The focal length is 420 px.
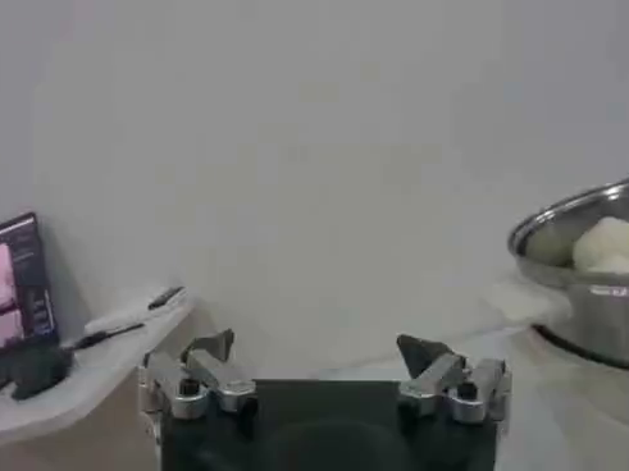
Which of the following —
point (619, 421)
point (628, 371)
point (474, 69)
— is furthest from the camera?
point (474, 69)

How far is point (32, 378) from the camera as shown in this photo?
1.733 ft

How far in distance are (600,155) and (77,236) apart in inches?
35.09

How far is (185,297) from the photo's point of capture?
76.0 cm

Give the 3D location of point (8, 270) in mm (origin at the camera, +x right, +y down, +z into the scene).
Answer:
(-578, 67, 767)

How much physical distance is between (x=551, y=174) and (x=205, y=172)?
553 mm

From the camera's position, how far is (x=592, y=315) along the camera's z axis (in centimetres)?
31.2

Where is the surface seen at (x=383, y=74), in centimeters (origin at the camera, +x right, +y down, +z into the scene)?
(10.6, -24.8, 65.7)

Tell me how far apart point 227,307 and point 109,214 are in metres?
0.281

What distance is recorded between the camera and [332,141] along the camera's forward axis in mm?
689

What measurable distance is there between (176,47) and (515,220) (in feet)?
2.035

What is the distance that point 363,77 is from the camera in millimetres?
662

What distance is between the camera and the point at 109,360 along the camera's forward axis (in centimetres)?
56.0

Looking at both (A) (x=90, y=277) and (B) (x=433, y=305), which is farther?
(A) (x=90, y=277)

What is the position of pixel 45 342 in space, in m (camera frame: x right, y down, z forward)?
(-0.486, 0.193, 0.737)

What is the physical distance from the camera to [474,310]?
711 millimetres

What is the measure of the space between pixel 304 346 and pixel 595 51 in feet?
2.084

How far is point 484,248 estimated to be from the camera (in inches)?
27.11

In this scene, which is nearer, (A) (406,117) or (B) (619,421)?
(B) (619,421)

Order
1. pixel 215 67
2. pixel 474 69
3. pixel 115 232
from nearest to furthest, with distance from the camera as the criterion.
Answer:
pixel 474 69 → pixel 215 67 → pixel 115 232

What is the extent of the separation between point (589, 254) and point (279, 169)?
1.482ft

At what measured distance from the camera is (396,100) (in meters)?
0.662

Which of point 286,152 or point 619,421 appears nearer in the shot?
point 619,421
